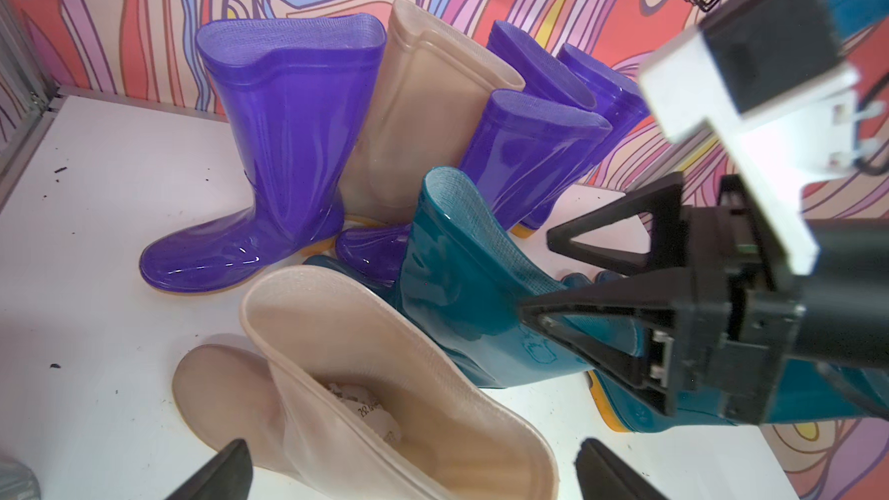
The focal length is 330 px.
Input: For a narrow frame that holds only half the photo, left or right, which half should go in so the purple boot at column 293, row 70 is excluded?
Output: Right.
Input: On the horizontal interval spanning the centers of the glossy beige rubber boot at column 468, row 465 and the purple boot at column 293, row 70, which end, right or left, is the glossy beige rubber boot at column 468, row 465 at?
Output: Right.
